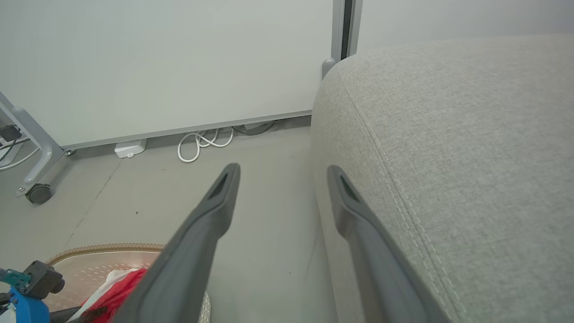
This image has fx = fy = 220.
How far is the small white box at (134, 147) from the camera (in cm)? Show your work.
Real size: about 9.9 cm
Endpoints: (115, 151), (145, 146)
Apparent size = sqrt((145 - 115)^2 + (151 - 146)^2) = 30 px
Depth = focal length * real size / apparent size = 220 * 9.9 / 30 = 72.6 cm
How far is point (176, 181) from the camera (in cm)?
65.0
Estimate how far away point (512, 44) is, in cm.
27.5
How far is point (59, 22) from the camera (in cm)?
47.6
